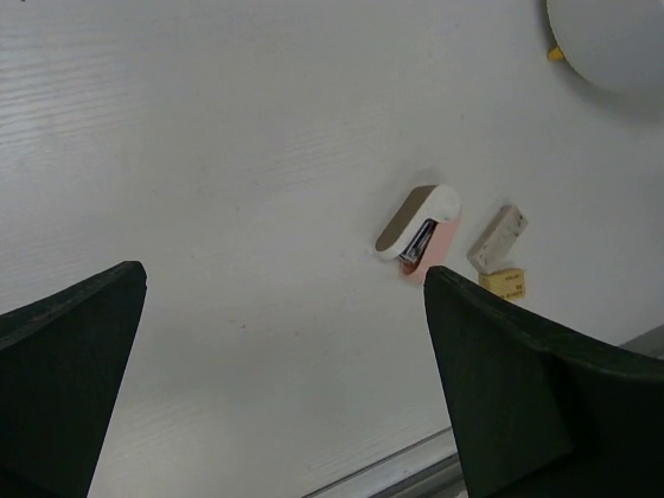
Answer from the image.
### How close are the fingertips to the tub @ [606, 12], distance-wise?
About 31.1 centimeters from the tub @ [606, 12].

